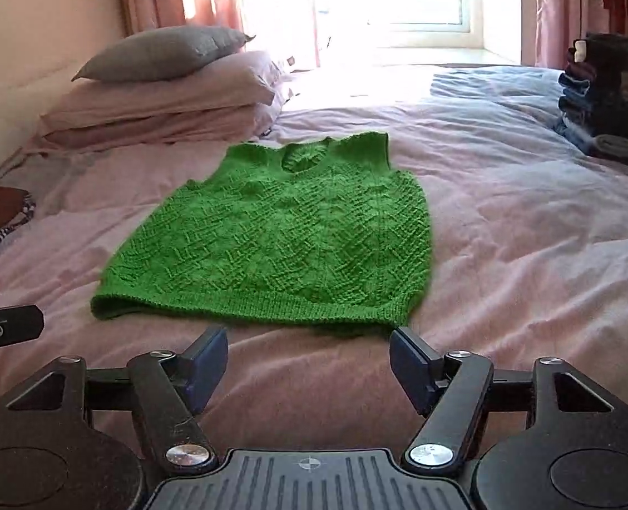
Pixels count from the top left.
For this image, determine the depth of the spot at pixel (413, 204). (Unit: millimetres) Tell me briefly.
It's about 571 millimetres away.

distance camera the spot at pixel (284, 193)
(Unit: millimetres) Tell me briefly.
678 millimetres.

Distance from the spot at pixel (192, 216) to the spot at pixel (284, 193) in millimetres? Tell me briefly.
My estimate is 158 millimetres.

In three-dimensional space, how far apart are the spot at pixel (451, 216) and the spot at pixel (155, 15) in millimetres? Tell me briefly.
About 2129 millimetres apart.

